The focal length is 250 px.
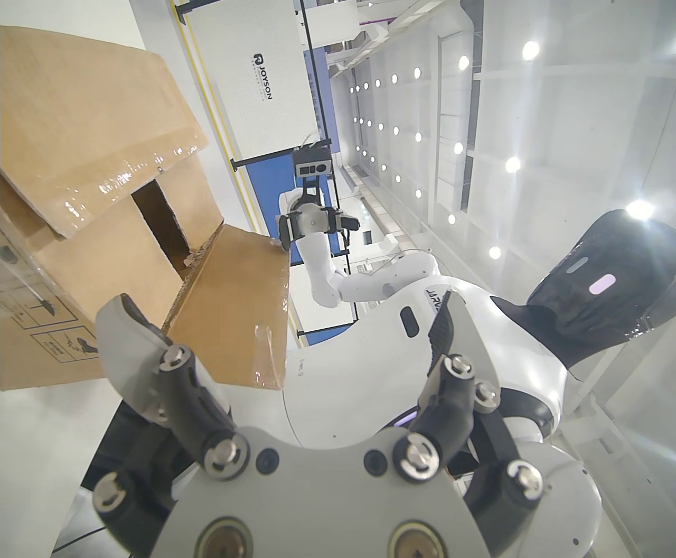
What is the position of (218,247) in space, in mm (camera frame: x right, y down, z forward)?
(-156, -54, 376)

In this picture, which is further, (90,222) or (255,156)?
(255,156)

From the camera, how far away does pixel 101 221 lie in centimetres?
18.0

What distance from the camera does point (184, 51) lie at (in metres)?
2.150

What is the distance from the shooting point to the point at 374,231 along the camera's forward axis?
6778 mm

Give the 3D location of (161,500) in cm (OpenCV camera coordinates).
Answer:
(-4.4, 5.9, 6.3)

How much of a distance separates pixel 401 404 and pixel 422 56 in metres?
6.954

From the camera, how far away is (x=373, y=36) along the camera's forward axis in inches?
193.40

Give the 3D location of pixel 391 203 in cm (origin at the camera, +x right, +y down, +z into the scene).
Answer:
(191.6, -225.7, 709.5)

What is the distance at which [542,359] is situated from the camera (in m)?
0.360

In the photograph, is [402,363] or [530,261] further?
[530,261]

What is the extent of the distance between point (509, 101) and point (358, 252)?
398.9 centimetres

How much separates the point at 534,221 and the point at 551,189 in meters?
0.544

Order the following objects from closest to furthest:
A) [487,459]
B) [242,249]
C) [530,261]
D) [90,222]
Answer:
[487,459], [90,222], [242,249], [530,261]

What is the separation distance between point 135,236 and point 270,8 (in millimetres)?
3040

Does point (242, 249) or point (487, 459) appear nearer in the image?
point (487, 459)

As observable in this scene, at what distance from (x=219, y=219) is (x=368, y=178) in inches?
298.40

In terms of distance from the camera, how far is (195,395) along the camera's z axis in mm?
72

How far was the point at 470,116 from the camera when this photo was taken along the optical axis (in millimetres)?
4557

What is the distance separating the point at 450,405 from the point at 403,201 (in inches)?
298.26

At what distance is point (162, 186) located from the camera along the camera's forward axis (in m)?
0.288

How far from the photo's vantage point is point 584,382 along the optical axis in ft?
10.248

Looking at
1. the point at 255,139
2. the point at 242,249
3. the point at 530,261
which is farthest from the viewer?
the point at 530,261
